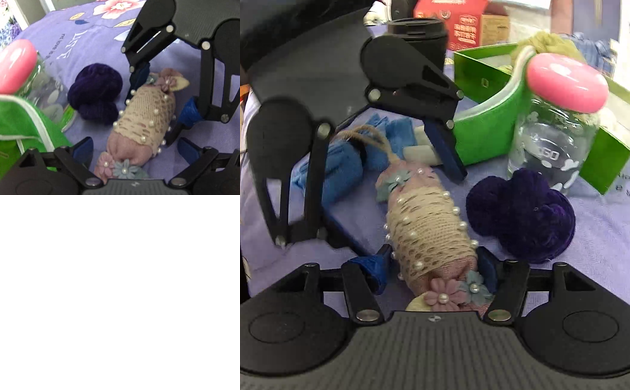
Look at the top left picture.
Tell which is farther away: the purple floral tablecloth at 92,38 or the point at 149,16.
The purple floral tablecloth at 92,38.

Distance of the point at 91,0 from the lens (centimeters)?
Roughly 88.3 centimeters.

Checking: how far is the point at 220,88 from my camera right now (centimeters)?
Roughly 16.1 centimeters.

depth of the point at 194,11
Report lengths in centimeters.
Roughly 10.0 centimeters.

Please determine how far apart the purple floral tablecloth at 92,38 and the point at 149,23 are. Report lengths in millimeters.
Roughly 196 millimeters.

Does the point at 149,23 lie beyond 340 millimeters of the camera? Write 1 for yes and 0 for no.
0

